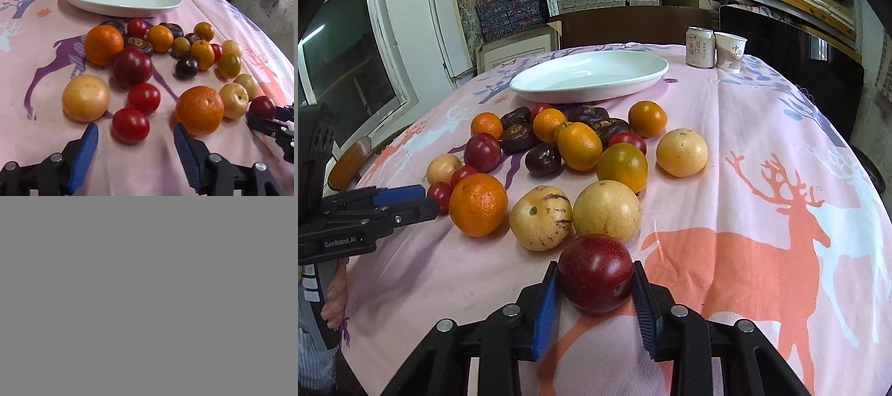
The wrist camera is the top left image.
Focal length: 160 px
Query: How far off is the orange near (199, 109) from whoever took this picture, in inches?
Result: about 5.2 inches
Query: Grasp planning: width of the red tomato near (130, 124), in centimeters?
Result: about 3.1 centimeters
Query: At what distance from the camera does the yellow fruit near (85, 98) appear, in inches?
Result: about 5.0 inches
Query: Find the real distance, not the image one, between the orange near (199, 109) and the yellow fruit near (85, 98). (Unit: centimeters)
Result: about 9.7 centimeters
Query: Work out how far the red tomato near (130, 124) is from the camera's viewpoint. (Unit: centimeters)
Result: about 12.5 centimeters
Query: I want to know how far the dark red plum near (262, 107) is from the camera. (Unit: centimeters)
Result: about 15.7 centimeters
